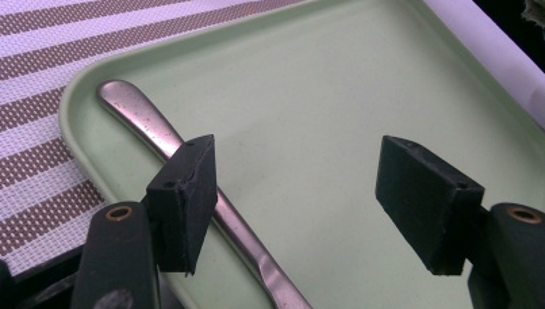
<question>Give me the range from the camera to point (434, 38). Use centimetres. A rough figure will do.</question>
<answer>33 cm</answer>
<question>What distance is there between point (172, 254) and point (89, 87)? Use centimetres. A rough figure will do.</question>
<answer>10 cm</answer>
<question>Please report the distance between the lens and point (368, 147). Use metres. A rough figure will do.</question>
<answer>0.20 m</answer>
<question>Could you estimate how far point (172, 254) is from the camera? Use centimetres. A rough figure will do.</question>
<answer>7 cm</answer>
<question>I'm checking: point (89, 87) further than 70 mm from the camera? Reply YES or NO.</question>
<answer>YES</answer>
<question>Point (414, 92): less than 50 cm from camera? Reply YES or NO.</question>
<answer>YES</answer>
